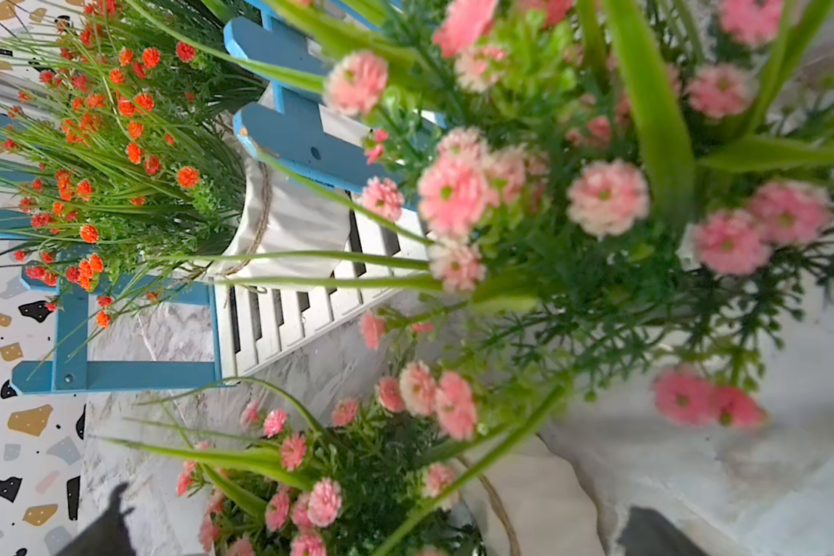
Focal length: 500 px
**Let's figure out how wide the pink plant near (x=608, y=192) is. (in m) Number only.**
0.012

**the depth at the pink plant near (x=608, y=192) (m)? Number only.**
0.078

